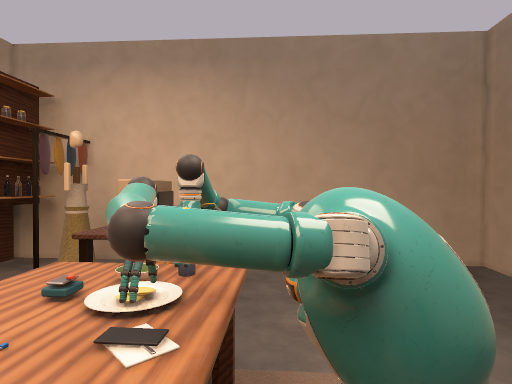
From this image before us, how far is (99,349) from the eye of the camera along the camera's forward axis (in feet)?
2.54

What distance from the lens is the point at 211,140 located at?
4.83 meters

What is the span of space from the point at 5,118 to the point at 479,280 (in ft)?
20.08

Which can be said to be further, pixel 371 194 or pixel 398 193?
pixel 398 193

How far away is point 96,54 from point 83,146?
142.2 cm

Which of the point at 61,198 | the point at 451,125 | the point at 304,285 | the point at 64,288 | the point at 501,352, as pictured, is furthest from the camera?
the point at 61,198

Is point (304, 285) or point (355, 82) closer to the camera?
point (304, 285)

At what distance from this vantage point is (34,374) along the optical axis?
2.204 feet

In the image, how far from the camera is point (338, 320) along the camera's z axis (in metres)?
0.62

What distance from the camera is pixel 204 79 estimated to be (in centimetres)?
482.8

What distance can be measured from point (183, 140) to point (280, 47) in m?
1.97

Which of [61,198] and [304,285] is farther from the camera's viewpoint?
[61,198]

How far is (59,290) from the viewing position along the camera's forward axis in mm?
1089

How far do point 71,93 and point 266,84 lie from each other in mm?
2978

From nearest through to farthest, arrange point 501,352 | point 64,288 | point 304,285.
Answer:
point 304,285
point 64,288
point 501,352

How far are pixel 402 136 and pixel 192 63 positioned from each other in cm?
323.7

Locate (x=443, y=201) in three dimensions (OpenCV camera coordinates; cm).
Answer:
(266.0, 13.5, 462.0)

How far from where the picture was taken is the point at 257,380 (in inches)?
72.80

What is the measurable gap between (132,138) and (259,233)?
488.3 cm

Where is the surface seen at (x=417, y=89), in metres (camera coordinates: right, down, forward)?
(2.292, -1.454, 4.621)

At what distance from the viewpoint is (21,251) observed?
5.06m

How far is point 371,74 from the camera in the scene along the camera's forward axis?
4.66 m

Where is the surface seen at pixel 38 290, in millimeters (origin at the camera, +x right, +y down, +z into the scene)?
(-810, 367, 1213)
